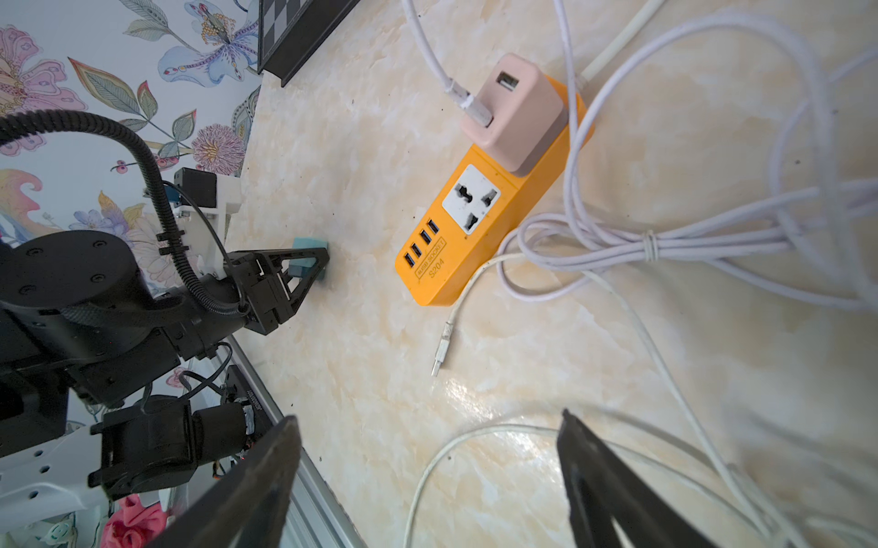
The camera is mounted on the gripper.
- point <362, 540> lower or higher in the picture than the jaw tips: lower
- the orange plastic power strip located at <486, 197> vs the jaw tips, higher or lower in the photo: higher
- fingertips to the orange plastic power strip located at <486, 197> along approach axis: 5.3 in
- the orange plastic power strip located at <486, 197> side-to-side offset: 1.4 in right
